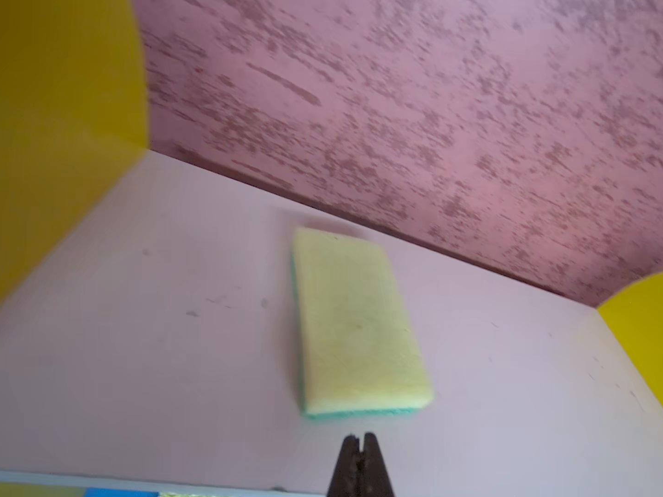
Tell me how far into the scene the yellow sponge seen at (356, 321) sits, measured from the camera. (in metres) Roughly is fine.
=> 0.18 metres
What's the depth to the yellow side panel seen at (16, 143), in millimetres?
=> 120 millimetres
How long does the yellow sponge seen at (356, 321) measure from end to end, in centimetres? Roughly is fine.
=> 11 centimetres
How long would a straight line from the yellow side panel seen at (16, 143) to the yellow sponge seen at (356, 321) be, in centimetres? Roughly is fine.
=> 16 centimetres
